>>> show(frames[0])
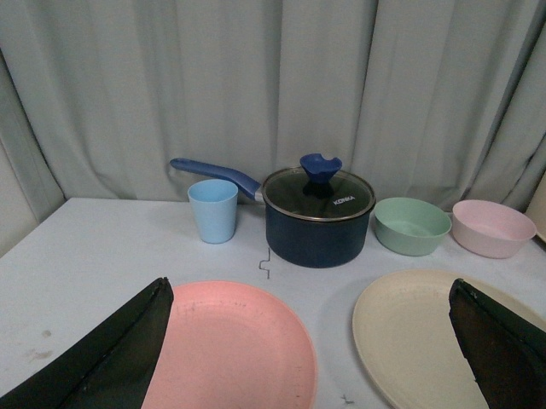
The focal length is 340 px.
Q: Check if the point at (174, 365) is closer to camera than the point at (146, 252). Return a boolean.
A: true
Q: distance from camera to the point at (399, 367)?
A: roughly 0.356 m
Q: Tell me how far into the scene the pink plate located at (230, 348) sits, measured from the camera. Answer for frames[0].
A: roughly 0.375 m
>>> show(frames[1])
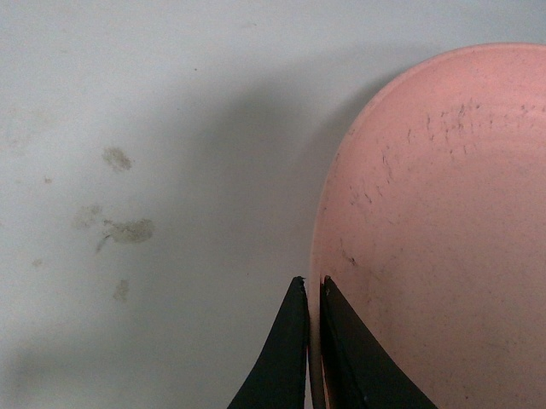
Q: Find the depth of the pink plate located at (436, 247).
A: roughly 0.129 m
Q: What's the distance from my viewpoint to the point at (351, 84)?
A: roughly 0.154 m
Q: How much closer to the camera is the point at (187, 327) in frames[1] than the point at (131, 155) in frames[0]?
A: 0.473 m
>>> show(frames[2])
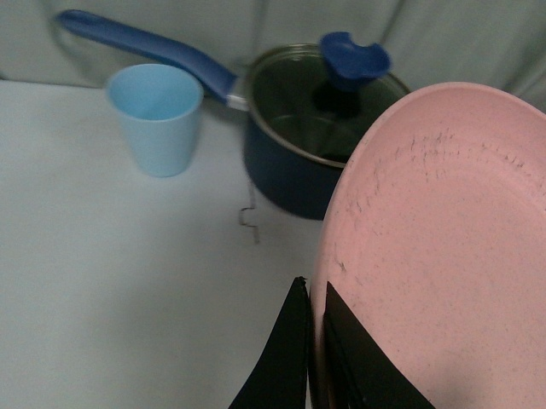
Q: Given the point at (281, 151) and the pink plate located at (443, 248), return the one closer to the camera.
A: the pink plate located at (443, 248)
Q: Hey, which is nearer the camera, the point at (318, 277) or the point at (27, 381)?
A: the point at (318, 277)
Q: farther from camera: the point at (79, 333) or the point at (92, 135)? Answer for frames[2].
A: the point at (92, 135)
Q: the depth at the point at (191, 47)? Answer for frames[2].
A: roughly 0.313 m
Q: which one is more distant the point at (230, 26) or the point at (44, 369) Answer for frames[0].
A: the point at (230, 26)
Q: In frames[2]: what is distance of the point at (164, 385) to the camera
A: roughly 0.236 m
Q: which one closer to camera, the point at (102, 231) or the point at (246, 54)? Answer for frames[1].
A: the point at (102, 231)
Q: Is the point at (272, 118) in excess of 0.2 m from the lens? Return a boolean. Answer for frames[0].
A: true
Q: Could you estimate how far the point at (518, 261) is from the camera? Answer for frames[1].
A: roughly 0.133 m
